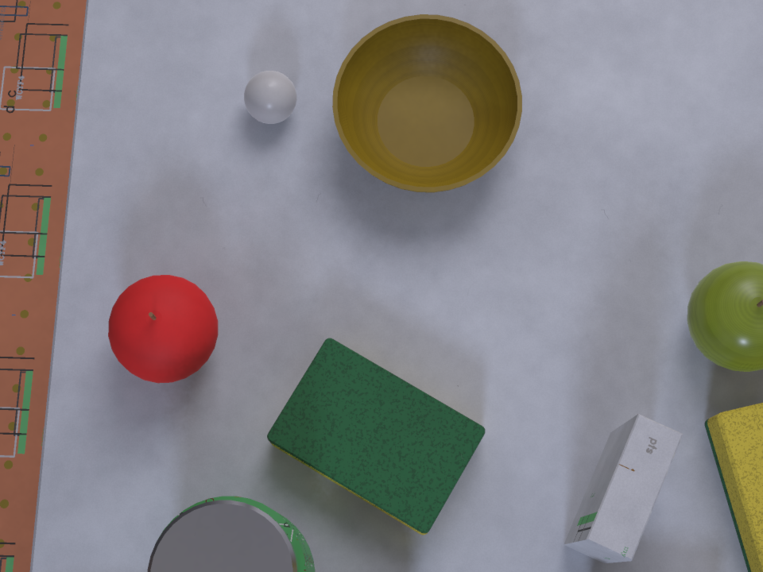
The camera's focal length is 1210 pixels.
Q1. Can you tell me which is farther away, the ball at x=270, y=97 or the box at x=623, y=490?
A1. the ball

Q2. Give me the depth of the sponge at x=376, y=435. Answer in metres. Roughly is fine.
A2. 0.71 meters

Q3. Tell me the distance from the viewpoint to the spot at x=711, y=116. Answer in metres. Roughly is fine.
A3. 0.79 meters

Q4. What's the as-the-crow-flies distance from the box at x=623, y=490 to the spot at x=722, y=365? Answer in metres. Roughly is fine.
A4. 0.12 meters

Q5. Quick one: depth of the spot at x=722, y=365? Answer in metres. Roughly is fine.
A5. 0.72 meters

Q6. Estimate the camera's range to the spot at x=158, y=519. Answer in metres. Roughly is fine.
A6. 0.73 meters

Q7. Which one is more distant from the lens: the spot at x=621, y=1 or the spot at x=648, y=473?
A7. the spot at x=621, y=1

